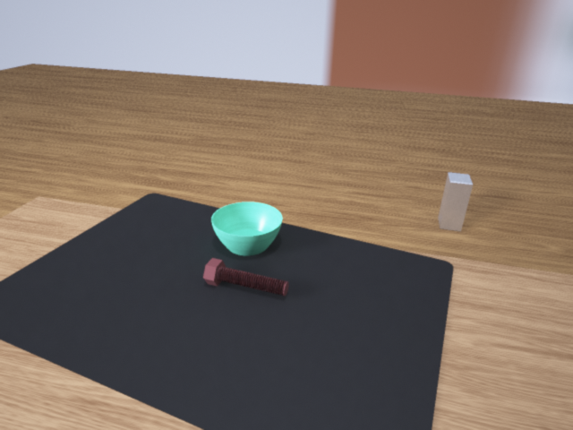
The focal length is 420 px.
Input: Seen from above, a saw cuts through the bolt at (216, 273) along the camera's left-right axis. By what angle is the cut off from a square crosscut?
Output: approx. 72 degrees
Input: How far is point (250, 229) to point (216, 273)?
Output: approx. 0.147 m
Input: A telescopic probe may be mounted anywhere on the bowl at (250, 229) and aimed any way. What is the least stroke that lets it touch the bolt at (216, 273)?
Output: approx. 0.038 m
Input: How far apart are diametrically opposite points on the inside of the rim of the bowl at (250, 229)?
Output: approx. 0.105 m
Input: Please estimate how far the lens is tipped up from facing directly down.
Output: approx. 61 degrees
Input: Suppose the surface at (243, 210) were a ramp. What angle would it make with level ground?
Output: approx. 71 degrees
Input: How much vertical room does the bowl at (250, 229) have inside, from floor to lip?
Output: approx. 0.041 m
